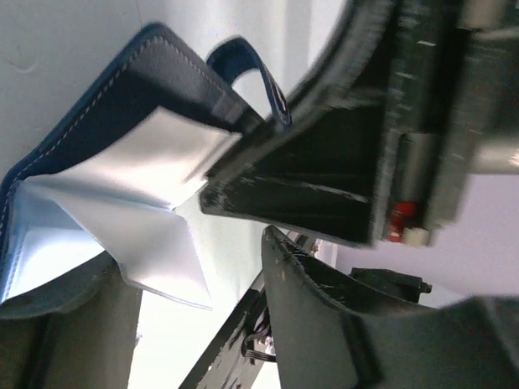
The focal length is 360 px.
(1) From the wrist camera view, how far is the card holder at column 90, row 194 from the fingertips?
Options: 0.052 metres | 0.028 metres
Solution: 0.052 metres
